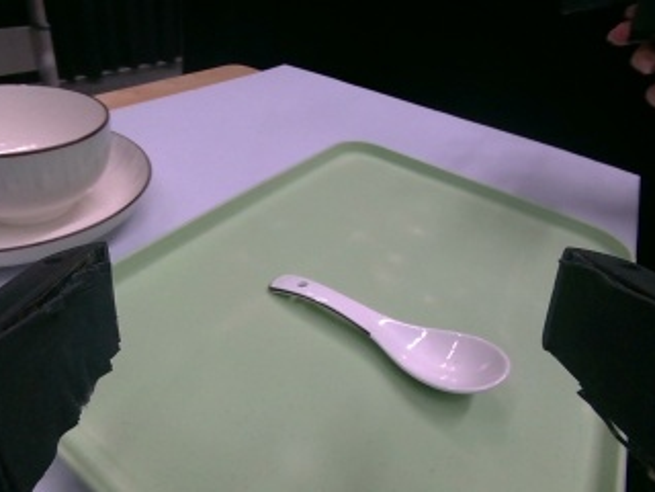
Operator: From where this photo was taken, how far away is pixel (377, 288) (centimeters)? No need to be exact. Spell it out.
Robot: twenty-nine centimetres
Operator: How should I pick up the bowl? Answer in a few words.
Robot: Gently, keeping it level
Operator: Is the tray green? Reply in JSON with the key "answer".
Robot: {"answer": "yes"}
Operator: Which is at a greater distance from the camera, pixel (332, 349) or pixel (238, 173)?
Robot: pixel (238, 173)
Operator: How far from the camera would you say the spoon seen at (408, 339) is (centimeters)? No need to be exact. Spell it out.
Robot: twenty-four centimetres
Operator: Let me know the depth of pixel (596, 208). Use centimeters. No need to be exact. Spell it out.
Robot: forty-five centimetres
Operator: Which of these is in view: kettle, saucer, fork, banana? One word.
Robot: Saucer
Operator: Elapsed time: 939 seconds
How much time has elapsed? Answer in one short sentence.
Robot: 939 seconds have elapsed.
